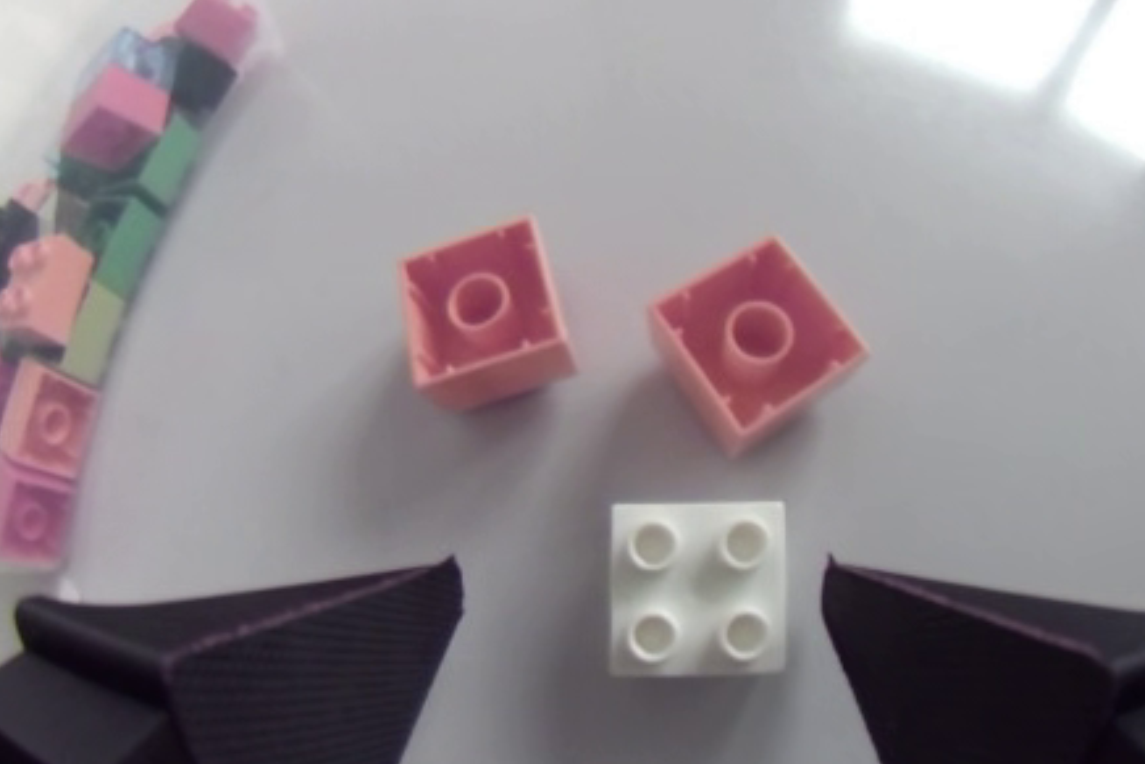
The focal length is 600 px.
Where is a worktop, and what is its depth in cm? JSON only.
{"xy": [1085, 308], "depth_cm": 13.1}
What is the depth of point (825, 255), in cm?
13.8
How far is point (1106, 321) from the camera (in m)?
0.13
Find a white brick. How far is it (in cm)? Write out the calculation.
Pixel: (697, 586)
Edges: (610, 589), (786, 589)
Apparent size = 786 - 610 = 176 px
True size ≈ 3.1 cm
Distance from the camera = focal length × true size / apparent size = 600 × 3.1 / 176 = 10.6 cm
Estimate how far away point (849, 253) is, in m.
0.14
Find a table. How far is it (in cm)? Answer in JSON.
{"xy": [1085, 389], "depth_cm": 12.5}
